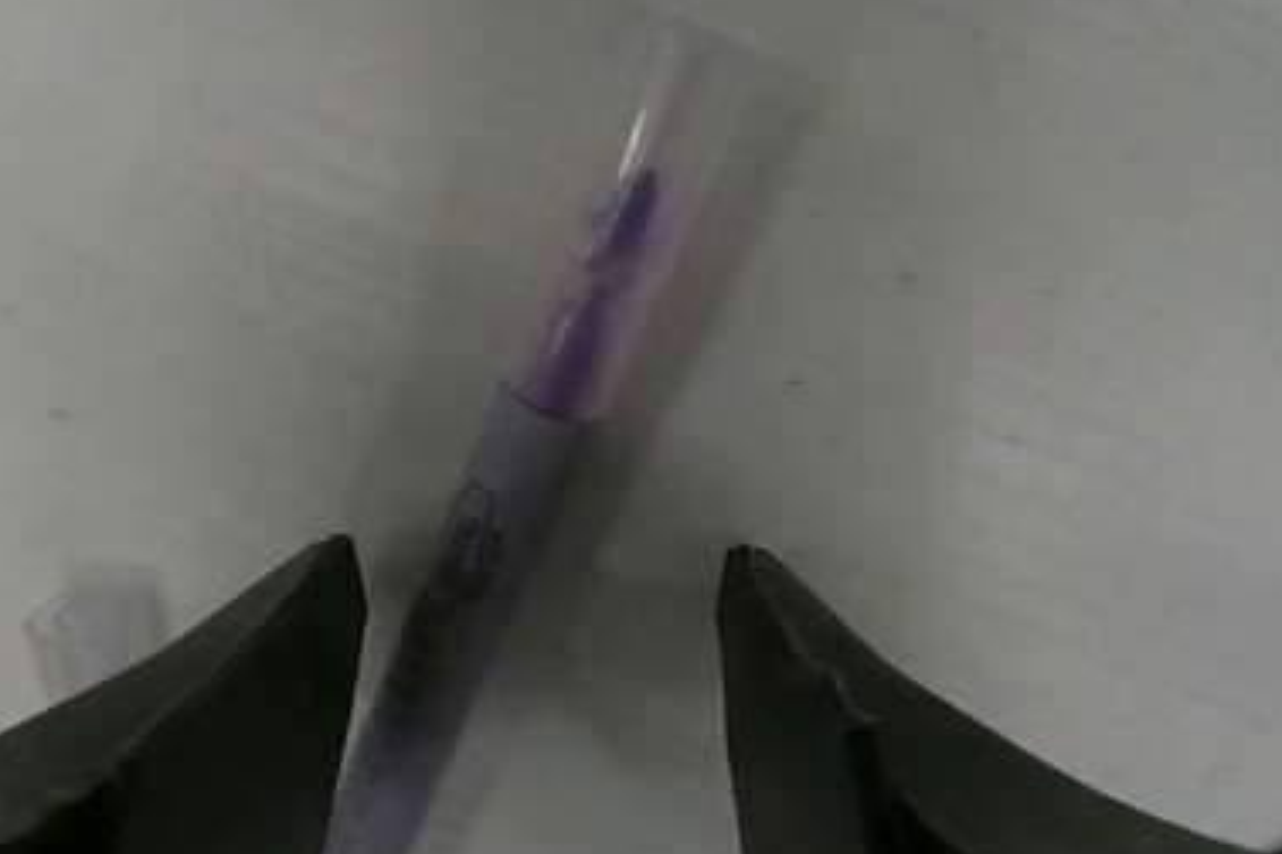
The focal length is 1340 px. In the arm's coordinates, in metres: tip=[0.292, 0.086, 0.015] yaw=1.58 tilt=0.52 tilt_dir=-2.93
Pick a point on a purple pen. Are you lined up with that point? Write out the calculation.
Purple pen: pixel (491, 529)
Going straight down, the gripper lands at: (537, 572)
Gap right in the image ≈ -0.005 m
Gap up in the image ≈ 0.005 m
Image right, in the arm's axes = (cos(yaw), sin(yaw)) = (cos(1.58), sin(1.58)) = (-0.009, 1.000)
Image up, in the arm's axes = (-sin(yaw), cos(yaw)) = (-1.000, -0.009)
Move = gap right × image right + gap up × image up = -0.005 × (-0.009, 1.000) + 0.005 × (-1.000, -0.009) = (-0.005, -0.005) m
Target = tip + move = (0.292, 0.086) + (-0.005, -0.005) = (0.287, 0.081) m
Length of the move = √((-0.005)² + (-0.005)²) = 0.007 m
Lined up (within 0.02 m)? 0.007 < 0.02, so yes
